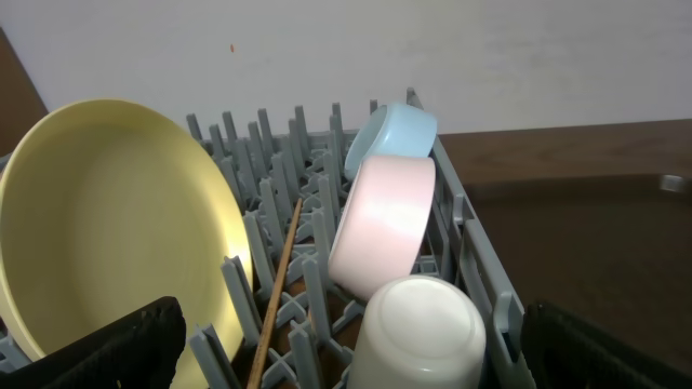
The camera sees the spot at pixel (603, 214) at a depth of 0.377 m.
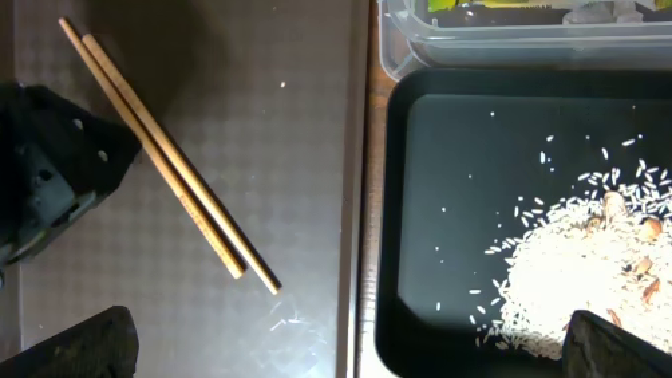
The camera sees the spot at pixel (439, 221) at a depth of 0.286 m.
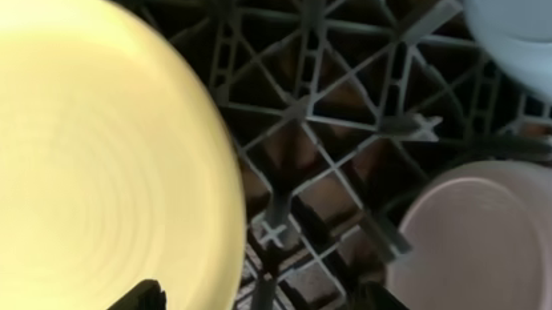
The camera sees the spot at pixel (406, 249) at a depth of 0.207 m.
